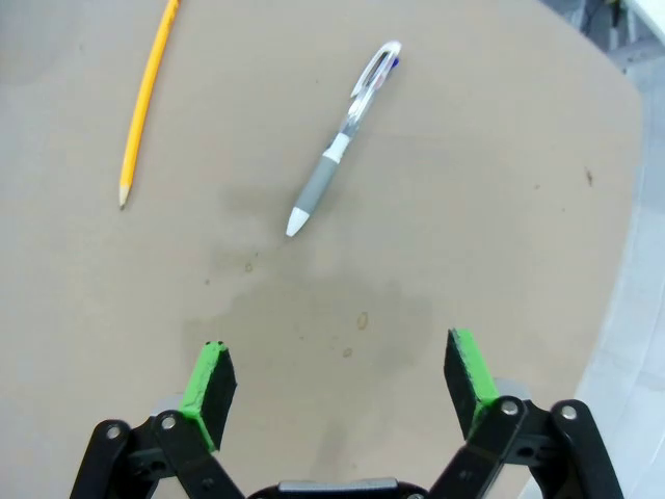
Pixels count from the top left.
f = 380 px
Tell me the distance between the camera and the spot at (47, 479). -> 19.7 cm
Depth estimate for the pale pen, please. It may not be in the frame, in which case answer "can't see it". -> 21.5 cm
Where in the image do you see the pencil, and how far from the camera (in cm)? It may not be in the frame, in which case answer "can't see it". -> (145, 103), 19.5 cm
